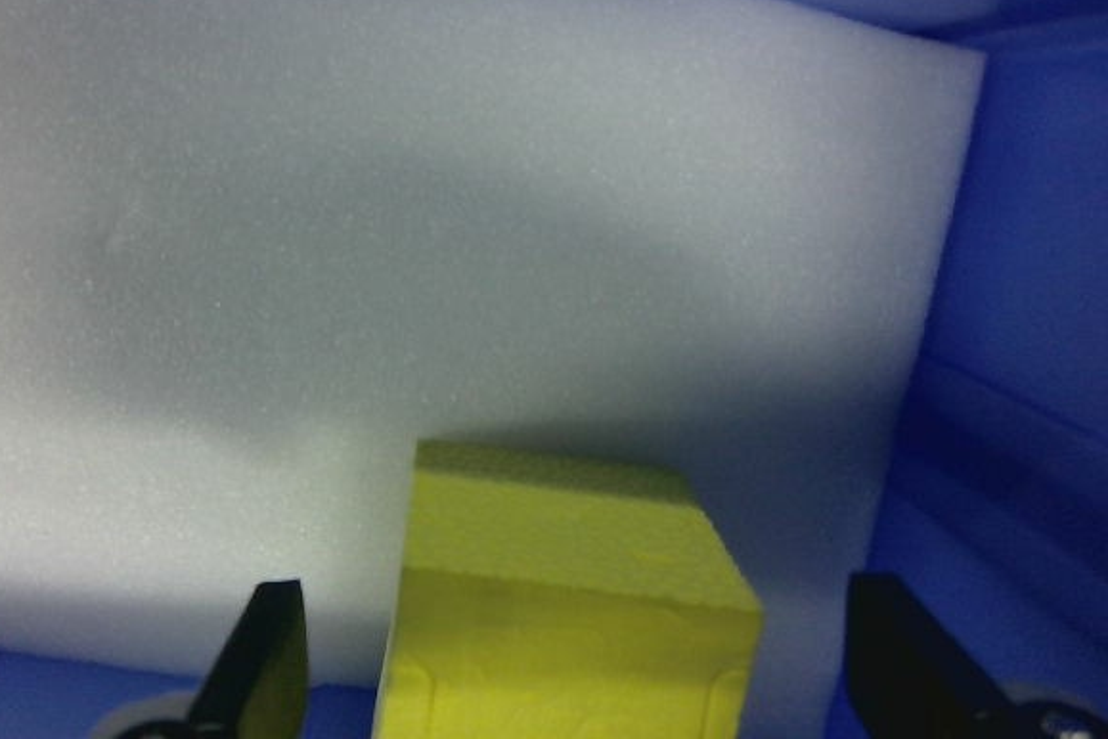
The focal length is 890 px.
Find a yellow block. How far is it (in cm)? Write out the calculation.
Position in the image: (571, 605)
Edge pixels: (400, 587), (758, 636)
Size in the image = √((758 - 400)² + (636 - 587)²) = 361 px
True size ≈ 6.2 cm
Distance = focal length · true size / size in the image = 890 · 6.2 / 361 = 15.3 cm
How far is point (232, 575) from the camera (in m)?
0.20
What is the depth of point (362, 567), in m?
0.20
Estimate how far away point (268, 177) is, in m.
0.19
